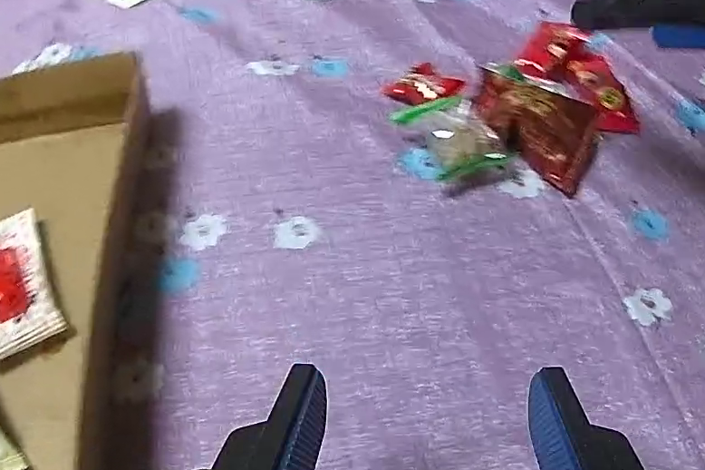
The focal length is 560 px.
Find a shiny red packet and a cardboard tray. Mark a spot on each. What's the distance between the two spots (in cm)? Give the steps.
Shiny red packet: pixel (419, 83), depth: about 28.0 cm
Cardboard tray: pixel (56, 141), depth: about 25.1 cm
Offset in the image plane: about 19.8 cm
Depth offset = 28.0 - 25.1 = 2.9 cm
Total distance = sqrt(offset in the image plane^2 + depth offset^2) = sqrt(19.8^2 + 2.9^2) = 20.0 cm
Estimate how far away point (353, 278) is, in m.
0.217
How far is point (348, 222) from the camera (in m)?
0.234
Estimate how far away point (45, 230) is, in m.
0.214
